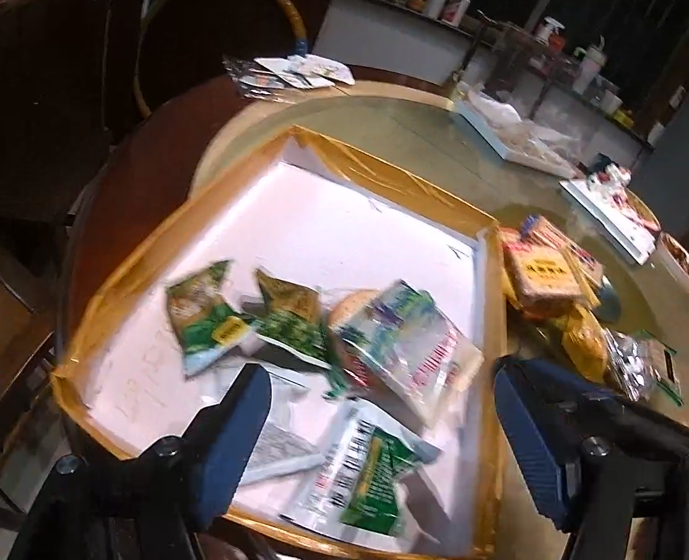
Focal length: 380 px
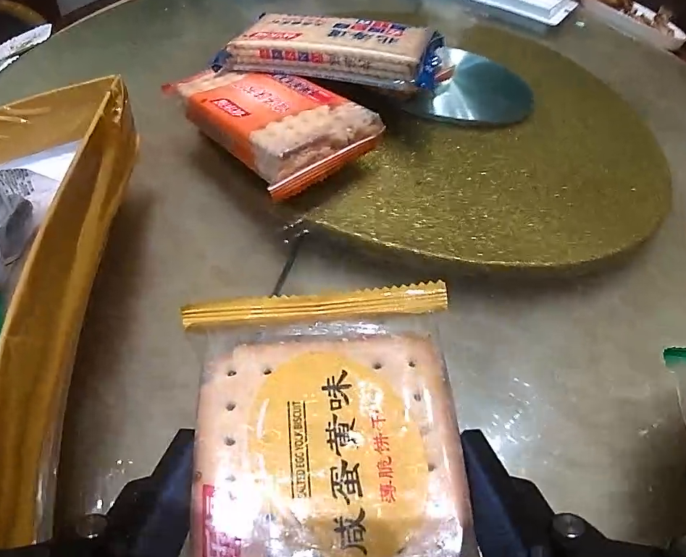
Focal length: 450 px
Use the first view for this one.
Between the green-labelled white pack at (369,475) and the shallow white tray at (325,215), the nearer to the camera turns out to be the green-labelled white pack.
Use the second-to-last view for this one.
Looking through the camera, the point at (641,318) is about 427 mm away.
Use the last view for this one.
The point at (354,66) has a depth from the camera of 208 mm.
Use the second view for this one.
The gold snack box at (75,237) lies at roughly 137 mm from the camera.
